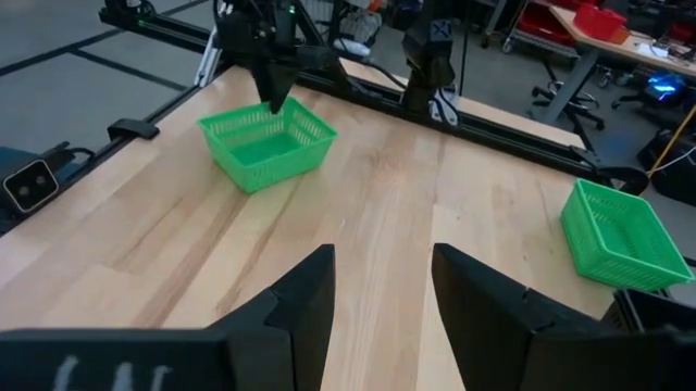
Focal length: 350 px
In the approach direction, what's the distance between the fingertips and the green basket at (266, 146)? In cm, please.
~41.7 cm
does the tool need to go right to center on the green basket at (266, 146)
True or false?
false
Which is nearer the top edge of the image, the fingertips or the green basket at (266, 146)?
the green basket at (266, 146)
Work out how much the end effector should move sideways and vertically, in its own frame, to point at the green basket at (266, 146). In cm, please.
left 13.4 cm, then down 5.4 cm
